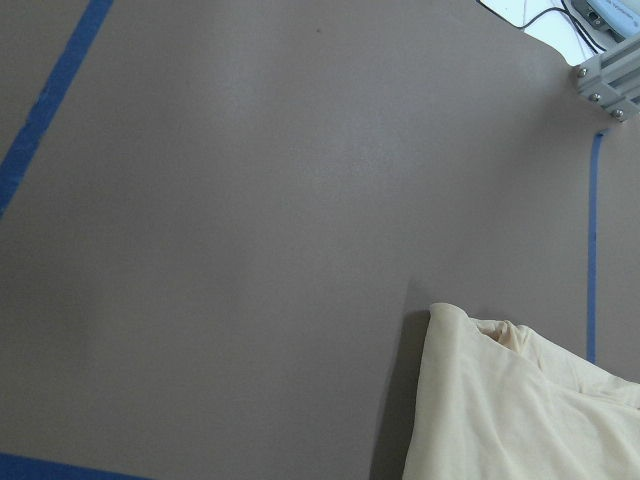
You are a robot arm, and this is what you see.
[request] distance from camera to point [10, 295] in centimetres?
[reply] ~20.0cm
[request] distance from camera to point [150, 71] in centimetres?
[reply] ~25.1cm
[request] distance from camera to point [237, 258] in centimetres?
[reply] ~24.9cm
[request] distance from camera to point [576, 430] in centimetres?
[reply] ~33.2cm
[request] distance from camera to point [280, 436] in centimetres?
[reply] ~23.8cm
